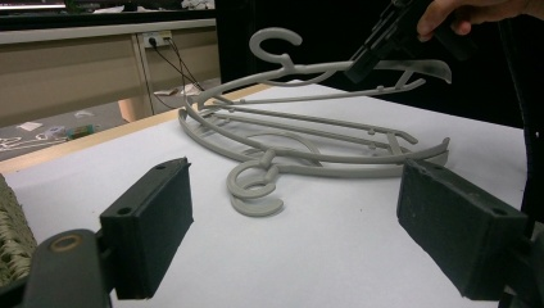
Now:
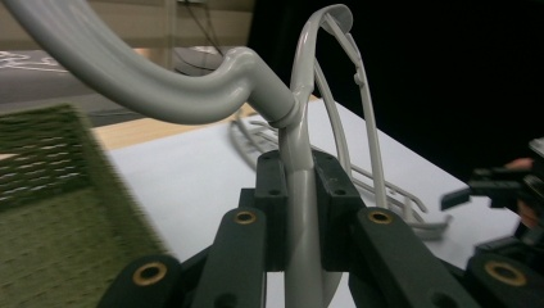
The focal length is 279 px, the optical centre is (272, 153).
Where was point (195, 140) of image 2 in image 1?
[143, 137]
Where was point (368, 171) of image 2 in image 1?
[345, 126]
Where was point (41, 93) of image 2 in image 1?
hidden
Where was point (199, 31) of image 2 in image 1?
[174, 72]
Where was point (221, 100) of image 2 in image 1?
moved
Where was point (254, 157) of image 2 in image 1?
[210, 138]
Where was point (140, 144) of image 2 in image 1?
[78, 151]
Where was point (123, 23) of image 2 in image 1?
[98, 80]
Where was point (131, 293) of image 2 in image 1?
on the gripper
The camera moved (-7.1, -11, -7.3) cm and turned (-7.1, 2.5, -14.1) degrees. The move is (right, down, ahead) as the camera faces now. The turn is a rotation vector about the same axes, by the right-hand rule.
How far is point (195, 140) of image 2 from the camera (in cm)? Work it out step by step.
In image 1: (143, 137)
Lens distortion: small
Corrected for the turn = (143, 137) rotated by (7.1, -2.5, 14.1) degrees = (137, 67)
Shift in y = 67 - 140 = -73 px
Pixels from centre = 67 - 153 = -86 px
Depth = (focal length * move down - pixels from centre * move ahead) / shift = (279 * (-11) - (-86) * (-7.3)) / (-73) = (-3069 - 627.8) / (-73) = -3696.8 / (-73) = 50.6 cm
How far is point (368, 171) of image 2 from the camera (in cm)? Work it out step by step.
In image 1: (345, 126)
Lens distortion: small
Corrected for the turn = (345, 126) rotated by (7.1, -2.5, 14.1) degrees = (342, 109)
Shift in y = 109 - 171 = -62 px
Pixels from centre = 109 - 153 = -44 px
Depth = (focal length * move down - pixels from centre * move ahead) / shift = (279 * (-11) - (-44) * (-7.3)) / (-62) = (-3069 - 321.2) / (-62) = -3390.2 / (-62) = 54.7 cm
